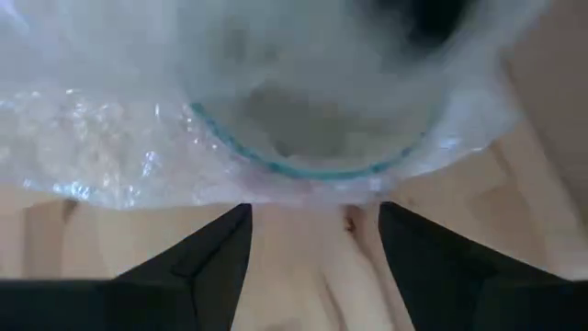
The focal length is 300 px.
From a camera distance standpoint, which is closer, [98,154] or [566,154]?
[98,154]

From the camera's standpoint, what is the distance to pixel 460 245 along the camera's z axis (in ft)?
0.233

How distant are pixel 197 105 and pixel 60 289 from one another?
0.164 metres

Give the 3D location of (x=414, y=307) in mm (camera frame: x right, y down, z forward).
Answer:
(34, 40, 84)

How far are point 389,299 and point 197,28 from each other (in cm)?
20.9

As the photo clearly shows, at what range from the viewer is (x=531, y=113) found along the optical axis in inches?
9.17

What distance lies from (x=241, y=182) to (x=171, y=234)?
0.049 m

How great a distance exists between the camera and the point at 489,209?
0.689 ft

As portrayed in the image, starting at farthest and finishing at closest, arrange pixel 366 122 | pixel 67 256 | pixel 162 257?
pixel 366 122
pixel 67 256
pixel 162 257

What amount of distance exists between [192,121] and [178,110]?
0.036 ft

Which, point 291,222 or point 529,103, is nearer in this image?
point 291,222

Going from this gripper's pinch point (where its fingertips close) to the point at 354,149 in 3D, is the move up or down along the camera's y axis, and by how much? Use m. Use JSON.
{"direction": "up", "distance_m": 0.030}

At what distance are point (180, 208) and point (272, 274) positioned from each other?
0.066m

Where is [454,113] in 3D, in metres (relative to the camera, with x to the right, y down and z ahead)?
(0.118, -0.039, 0.219)

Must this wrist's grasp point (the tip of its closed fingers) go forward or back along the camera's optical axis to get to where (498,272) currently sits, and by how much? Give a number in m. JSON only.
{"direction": "back", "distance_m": 0.050}

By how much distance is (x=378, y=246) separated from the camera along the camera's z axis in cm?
18.9

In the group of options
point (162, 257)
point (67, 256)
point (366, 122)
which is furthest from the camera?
point (366, 122)

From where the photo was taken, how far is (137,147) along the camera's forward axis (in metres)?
0.175

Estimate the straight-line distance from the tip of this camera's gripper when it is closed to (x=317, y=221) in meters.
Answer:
0.077

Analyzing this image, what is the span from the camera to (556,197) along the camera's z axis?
22.4 centimetres

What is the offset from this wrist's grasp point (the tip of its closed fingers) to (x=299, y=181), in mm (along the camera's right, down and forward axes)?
(-7, -9, 77)

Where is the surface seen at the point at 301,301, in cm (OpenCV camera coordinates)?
(0.5, 7.9, 17.4)

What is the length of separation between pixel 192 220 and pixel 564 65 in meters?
0.270

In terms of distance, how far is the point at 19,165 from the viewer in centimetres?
16.0

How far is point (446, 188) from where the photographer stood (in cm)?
20.7

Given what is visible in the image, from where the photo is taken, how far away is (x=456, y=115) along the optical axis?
0.219m

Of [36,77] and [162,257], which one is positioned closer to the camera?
[162,257]
